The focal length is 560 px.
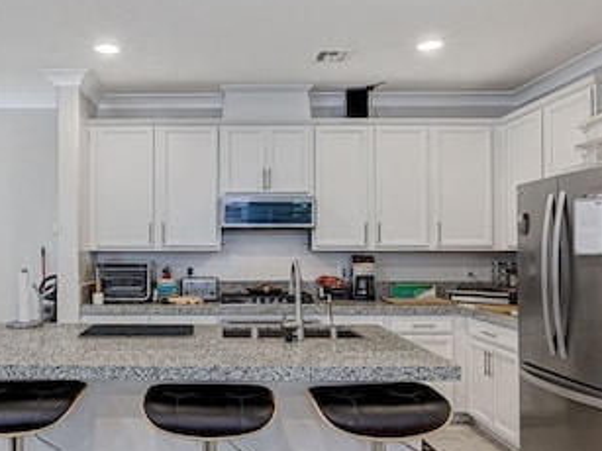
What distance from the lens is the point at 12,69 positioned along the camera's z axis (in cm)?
389

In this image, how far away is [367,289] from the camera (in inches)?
187

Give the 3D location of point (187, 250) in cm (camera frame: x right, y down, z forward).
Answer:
(-94, 20, 446)

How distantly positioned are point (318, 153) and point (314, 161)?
69mm

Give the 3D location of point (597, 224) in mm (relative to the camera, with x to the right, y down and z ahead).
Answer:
(1322, 5, 2851)

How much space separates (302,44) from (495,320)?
2.21m

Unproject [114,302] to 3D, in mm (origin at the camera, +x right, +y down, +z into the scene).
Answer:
(-1452, 601, 4153)

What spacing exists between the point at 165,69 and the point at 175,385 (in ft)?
8.86

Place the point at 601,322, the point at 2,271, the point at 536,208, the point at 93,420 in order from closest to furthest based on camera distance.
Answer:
the point at 93,420 < the point at 601,322 < the point at 536,208 < the point at 2,271

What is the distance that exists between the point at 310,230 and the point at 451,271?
4.29 ft

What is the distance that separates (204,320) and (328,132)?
1.79m

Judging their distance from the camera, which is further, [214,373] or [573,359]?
[573,359]

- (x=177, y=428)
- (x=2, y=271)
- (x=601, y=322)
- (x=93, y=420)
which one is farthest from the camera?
(x=2, y=271)

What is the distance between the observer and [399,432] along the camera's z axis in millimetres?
1867

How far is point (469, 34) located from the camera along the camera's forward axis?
145 inches

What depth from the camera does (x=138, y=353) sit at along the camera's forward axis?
204cm

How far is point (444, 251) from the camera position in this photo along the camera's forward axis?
4.95 m

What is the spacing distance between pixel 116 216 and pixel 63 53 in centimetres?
130

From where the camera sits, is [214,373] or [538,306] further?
[538,306]

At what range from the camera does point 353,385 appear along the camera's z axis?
207 centimetres

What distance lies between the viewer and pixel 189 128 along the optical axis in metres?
4.43

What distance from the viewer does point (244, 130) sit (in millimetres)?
4513

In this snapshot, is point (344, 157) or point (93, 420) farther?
point (344, 157)
